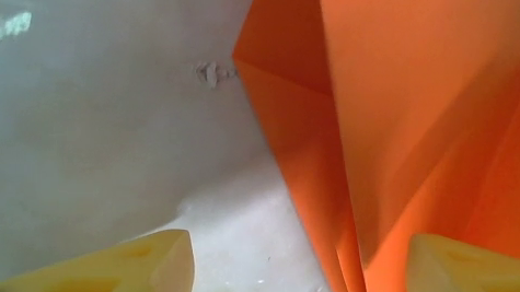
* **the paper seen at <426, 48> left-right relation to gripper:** right
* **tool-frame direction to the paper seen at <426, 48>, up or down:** up
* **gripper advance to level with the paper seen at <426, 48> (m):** 0.042
